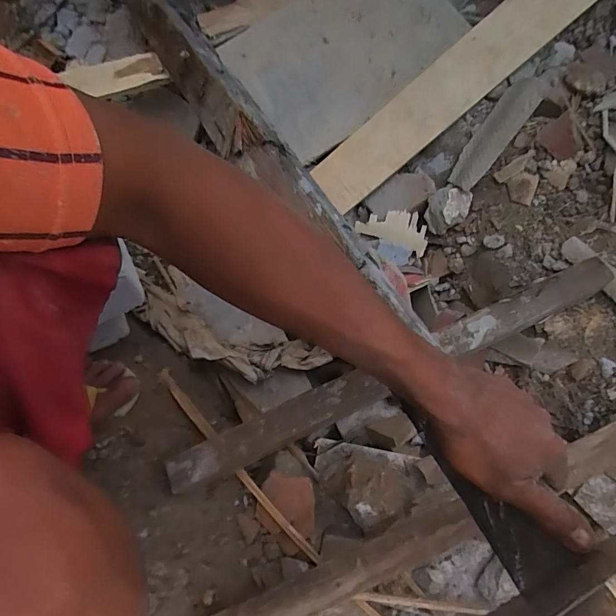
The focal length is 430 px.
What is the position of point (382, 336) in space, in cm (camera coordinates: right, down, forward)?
(4.5, 1.7, 25.9)

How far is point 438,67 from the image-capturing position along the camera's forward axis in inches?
29.61

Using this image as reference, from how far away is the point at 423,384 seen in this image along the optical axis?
268mm

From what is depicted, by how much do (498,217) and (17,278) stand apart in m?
0.665

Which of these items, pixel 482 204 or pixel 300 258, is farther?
pixel 482 204

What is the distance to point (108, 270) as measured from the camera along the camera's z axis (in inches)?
8.09

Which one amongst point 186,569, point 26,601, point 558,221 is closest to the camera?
point 26,601

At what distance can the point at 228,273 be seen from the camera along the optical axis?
9.13 inches

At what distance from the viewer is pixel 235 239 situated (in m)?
0.221

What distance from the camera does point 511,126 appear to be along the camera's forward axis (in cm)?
66.4

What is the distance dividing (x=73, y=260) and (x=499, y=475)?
282 mm

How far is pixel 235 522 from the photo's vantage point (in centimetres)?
54.5

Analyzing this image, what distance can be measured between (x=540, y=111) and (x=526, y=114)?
1.20 inches

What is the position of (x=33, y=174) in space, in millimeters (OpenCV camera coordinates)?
(-104, -51, 162)

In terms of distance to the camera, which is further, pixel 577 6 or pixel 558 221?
pixel 577 6

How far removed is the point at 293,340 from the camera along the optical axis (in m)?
0.655

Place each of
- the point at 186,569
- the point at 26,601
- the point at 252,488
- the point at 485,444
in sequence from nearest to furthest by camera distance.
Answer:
the point at 26,601, the point at 485,444, the point at 186,569, the point at 252,488

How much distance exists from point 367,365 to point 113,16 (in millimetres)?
913

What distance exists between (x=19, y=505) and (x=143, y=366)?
456 mm

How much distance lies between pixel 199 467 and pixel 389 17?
831 mm

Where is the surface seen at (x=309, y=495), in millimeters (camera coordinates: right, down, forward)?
(2, 242, 551)

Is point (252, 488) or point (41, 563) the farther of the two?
point (252, 488)

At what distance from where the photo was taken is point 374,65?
785 millimetres
